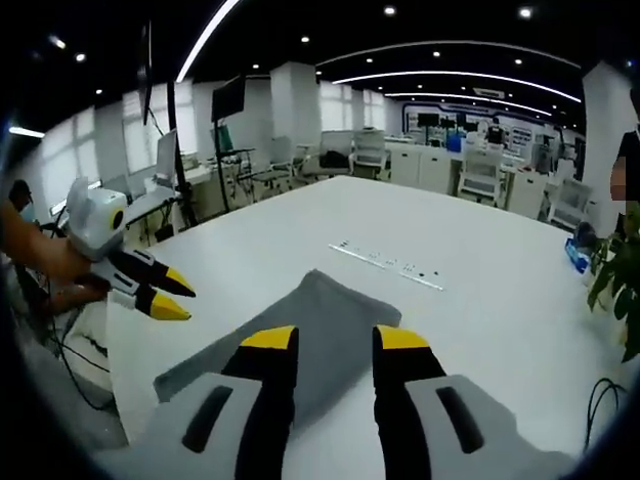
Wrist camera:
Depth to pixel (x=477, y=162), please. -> Depth: 1.83 m.
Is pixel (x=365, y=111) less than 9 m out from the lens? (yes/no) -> Yes
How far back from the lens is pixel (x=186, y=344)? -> Looks like 0.28 m.
